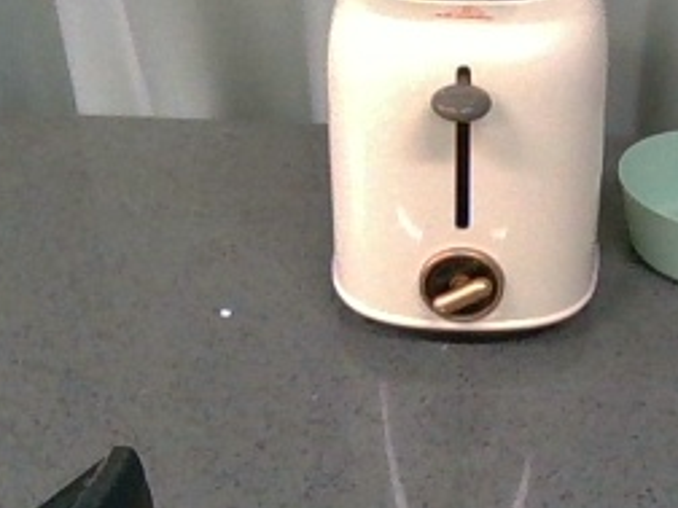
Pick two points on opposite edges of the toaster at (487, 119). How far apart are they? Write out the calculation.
True size: about 12.3 cm
Edges: (329, 119), (604, 119)
Size in the image = 604 - 329 = 275 px
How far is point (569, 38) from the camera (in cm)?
46.0
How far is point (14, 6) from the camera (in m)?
0.742
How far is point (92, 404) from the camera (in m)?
0.491
